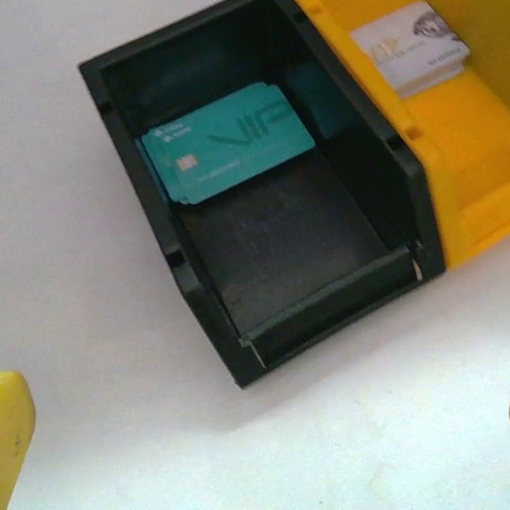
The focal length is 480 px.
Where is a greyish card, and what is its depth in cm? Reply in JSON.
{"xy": [410, 45], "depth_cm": 31.7}
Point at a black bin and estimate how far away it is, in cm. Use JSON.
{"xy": [286, 241], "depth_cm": 28.3}
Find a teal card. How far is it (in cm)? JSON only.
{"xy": [225, 143], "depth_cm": 30.0}
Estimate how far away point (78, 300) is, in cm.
28.2
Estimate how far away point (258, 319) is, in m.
0.27
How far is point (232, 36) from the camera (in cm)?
27.4
